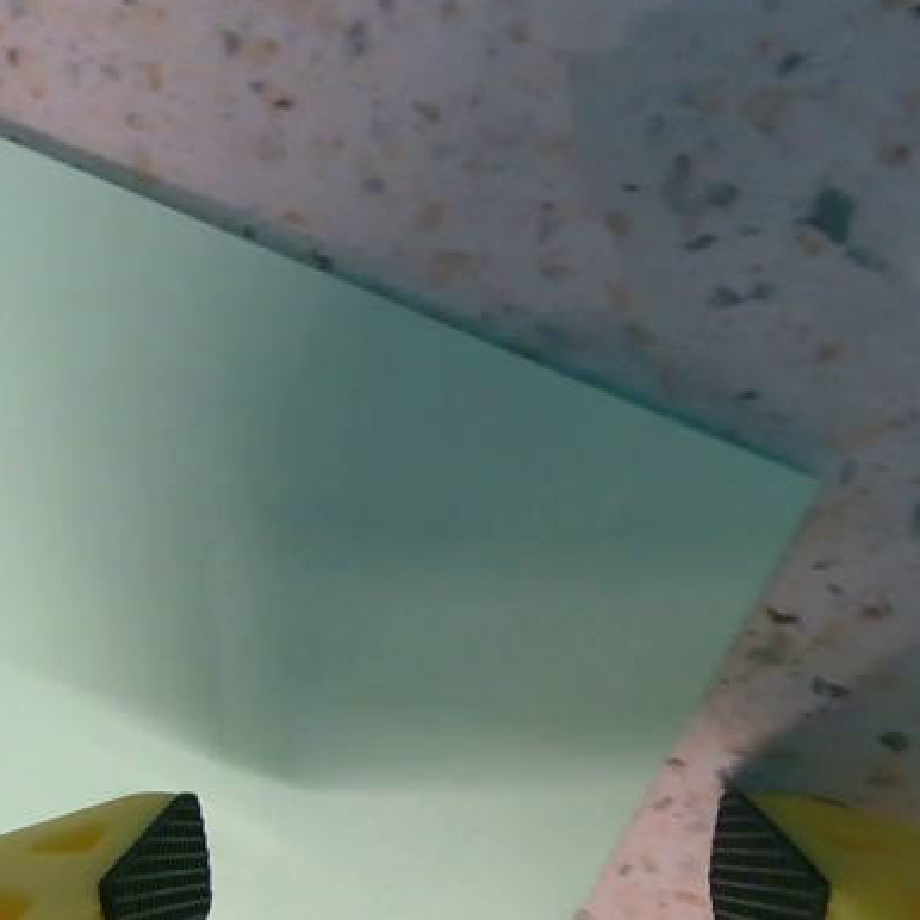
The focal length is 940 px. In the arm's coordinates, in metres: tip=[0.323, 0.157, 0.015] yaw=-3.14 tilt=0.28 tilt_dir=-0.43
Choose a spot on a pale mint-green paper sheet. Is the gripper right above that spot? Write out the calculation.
Pale mint-green paper sheet: at (213, 525)
Where the gripper would land: (477, 795)
Gap right in the image ≈ -0.028 m
Gap up in the image ≈ 0.028 m
Image right, in the arm's axes = (cos(yaw), sin(yaw)) = (cos(-3.14), sin(-3.14)) = (-1.000, -0.002)
Image up, in the arm's axes = (-sin(yaw), cos(yaw)) = (0.002, -1.000)
Move = gap right × image right + gap up × image up = -0.028 × (-1.000, -0.002) + 0.028 × (0.002, -1.000) = (0.028, -0.028) m
New position = tip + move = (0.323, 0.157) + (0.028, -0.028) = (0.351, 0.129) m
Length of the move = √(0.028² + (-0.028)²) = 0.040 m
Lined up (within 0.02 m)? 0.040 ≥ 0.02, so no
